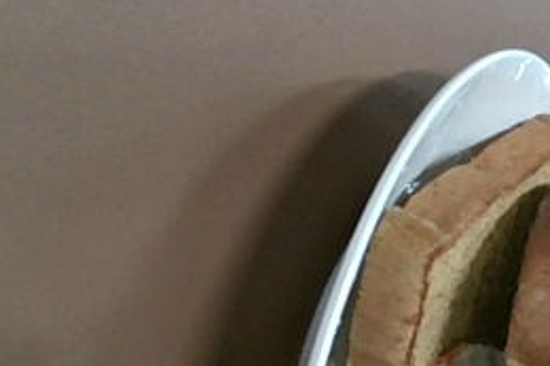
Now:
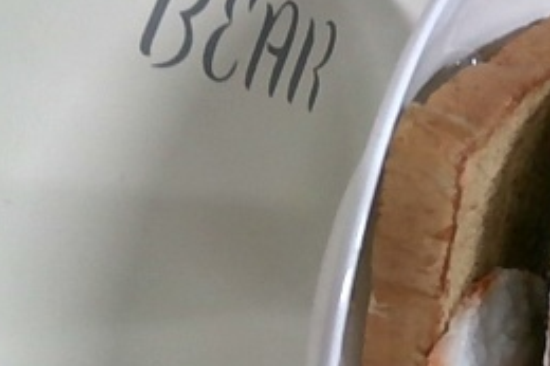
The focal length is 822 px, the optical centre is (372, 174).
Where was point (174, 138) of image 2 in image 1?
out of view
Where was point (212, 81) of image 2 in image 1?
out of view
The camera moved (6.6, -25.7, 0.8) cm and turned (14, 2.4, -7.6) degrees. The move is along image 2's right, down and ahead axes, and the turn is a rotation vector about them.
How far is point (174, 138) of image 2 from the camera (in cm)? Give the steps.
Same point in image 1: out of view, so can't triangulate
Depth ≈ 20.3 cm
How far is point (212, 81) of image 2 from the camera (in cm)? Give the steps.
Same point in image 1: out of view, so can't triangulate
Depth ≈ 21.2 cm
